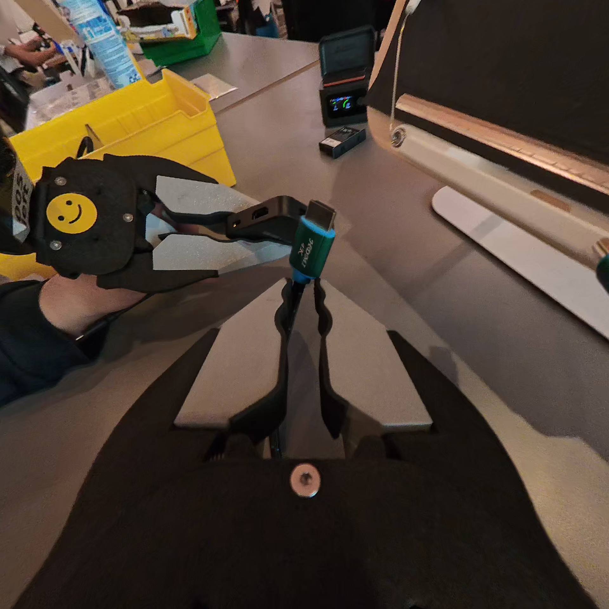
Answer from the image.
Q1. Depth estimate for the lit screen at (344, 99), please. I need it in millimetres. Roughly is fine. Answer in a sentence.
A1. From the viewpoint of this photo, the lit screen at (344, 99) is 362 millimeters away.

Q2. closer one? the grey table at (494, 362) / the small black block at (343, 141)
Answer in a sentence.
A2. Comparing the grey table at (494, 362) and the small black block at (343, 141), the smaller distance from the camera belongs to the grey table.

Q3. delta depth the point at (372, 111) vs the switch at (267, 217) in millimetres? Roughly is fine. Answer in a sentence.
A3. Along the optical axis, the point at (372, 111) is offset behind the switch at (267, 217) by 58 millimeters.

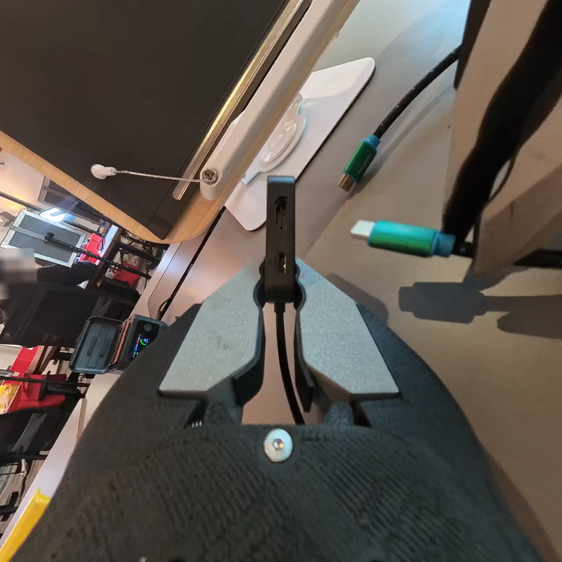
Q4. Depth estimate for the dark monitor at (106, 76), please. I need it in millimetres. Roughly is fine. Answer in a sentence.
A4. From the viewpoint of this photo, the dark monitor at (106, 76) is 173 millimeters away.

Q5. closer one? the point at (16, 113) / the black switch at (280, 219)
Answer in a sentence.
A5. Comparing the point at (16, 113) and the black switch at (280, 219), the smaller distance from the camera belongs to the black switch at (280, 219).

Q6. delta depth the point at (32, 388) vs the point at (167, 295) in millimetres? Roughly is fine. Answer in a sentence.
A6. Along the optical axis, the point at (32, 388) is offset behind the point at (167, 295) by 1323 millimeters.

